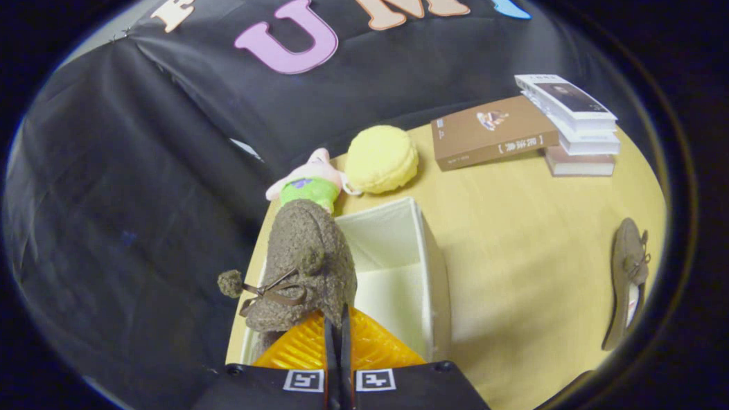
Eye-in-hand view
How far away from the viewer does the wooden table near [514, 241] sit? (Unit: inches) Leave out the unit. 12
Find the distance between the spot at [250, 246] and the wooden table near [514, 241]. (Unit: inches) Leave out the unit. 30
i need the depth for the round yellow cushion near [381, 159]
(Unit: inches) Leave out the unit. 17
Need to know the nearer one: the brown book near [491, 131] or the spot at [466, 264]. spot at [466, 264]
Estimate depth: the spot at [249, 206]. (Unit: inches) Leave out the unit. 30
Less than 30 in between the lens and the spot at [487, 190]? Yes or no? Yes
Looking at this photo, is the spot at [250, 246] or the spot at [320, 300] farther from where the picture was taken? spot at [250, 246]
